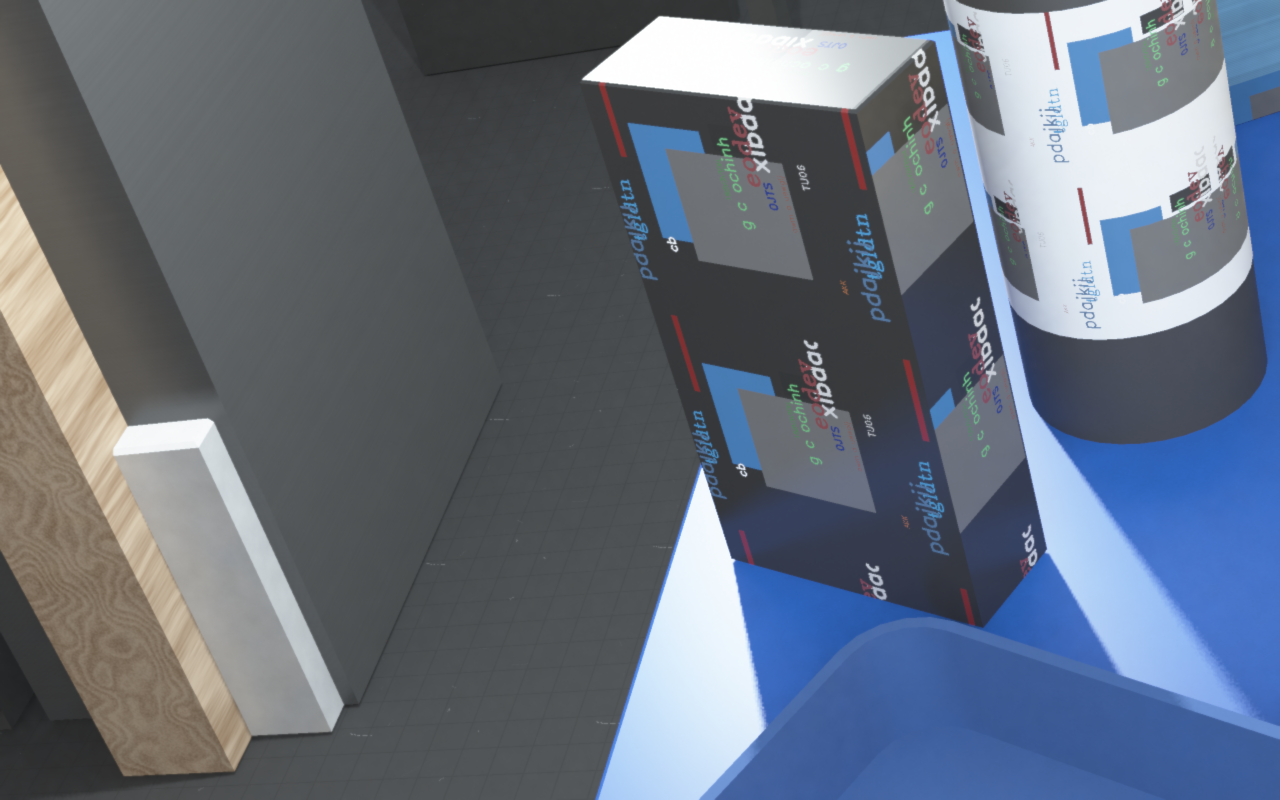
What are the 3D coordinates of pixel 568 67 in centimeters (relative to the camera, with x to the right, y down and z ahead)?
(-9.4, -43.6, 296.7)

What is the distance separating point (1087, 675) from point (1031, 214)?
16.0cm

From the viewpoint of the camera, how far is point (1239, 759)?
54.5 cm

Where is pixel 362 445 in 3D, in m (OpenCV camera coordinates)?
(-0.250, 0.041, 2.039)

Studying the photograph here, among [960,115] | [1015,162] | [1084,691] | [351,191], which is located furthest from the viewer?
[351,191]

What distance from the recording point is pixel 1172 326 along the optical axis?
26.61 inches

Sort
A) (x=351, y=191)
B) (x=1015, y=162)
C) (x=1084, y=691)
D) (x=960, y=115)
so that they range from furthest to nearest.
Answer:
(x=351, y=191) → (x=960, y=115) → (x=1015, y=162) → (x=1084, y=691)

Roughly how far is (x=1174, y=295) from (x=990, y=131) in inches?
2.92

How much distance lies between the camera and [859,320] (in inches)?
23.74

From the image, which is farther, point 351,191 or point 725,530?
point 351,191

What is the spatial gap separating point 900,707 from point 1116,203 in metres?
0.160

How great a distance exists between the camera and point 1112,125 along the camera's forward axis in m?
0.638

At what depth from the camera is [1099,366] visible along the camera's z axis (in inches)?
27.07

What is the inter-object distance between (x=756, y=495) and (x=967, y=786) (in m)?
0.122

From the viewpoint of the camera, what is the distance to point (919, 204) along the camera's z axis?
586 mm

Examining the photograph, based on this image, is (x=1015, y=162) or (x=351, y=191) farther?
(x=351, y=191)

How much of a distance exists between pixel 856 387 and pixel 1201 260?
12.3 centimetres

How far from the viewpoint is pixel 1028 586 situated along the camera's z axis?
2.165ft

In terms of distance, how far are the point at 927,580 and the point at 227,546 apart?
1.277 metres

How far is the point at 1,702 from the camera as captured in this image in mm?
2082

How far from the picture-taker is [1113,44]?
2.049 feet

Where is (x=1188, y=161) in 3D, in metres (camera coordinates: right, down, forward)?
(0.158, -0.069, 0.651)
